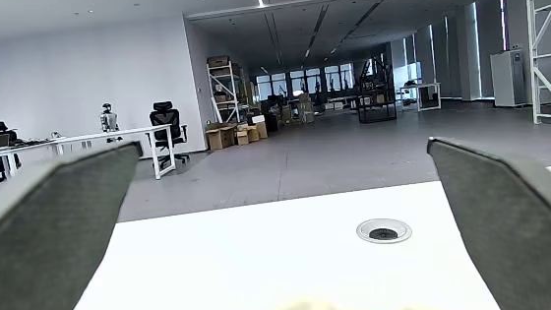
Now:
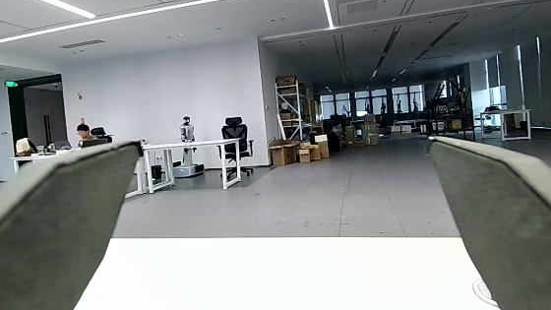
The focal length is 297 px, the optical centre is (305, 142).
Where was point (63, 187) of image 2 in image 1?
on the gripper
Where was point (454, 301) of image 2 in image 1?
[351, 248]
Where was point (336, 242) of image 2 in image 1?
[254, 212]
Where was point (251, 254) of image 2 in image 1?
[164, 234]
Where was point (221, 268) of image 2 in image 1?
[129, 251]
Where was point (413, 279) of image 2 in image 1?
[320, 234]
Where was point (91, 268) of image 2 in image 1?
on the gripper
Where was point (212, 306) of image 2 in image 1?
[113, 289]
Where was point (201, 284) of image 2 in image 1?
[103, 270]
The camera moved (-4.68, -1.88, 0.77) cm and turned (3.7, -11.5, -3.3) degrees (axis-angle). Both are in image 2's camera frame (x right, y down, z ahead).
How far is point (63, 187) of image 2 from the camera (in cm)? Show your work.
Match in image 1: it moves with the camera, so can't triangulate
Depth by eye ≈ 6.2 cm
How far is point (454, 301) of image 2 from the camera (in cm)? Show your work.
Match in image 1: (351, 248)
Lens distortion: small
Corrected for the turn = (351, 248) rotated by (-3.7, 11.5, 3.3) degrees = (410, 281)
Disparity in x = 410 − 454 = -44 px
Pixels from centre = 410 − 305 = 105 px
Depth = (focal length × move right − pixels from centre × move ahead) / disparity = (297 × (-4.68) − 105 × 0.77) / (-44) = (-1389.96 − 80.85) / (-44) = -1470.81 / (-44) = 33.4 cm
